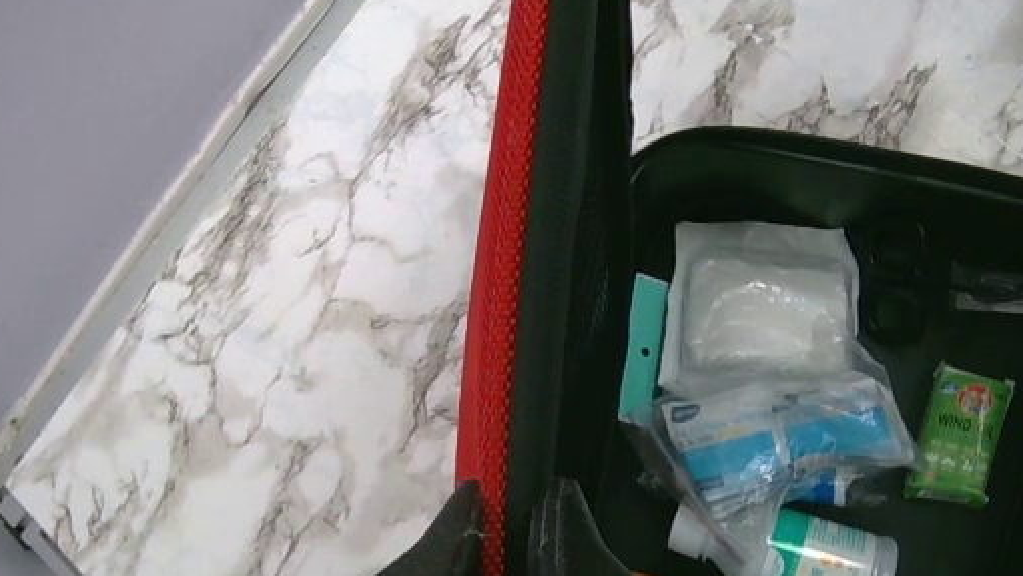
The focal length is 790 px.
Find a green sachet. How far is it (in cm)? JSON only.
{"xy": [963, 420], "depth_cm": 36.3}
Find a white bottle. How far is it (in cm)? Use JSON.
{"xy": [831, 570], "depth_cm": 34.8}
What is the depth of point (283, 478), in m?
0.479
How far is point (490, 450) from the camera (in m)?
0.121
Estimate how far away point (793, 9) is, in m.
0.445
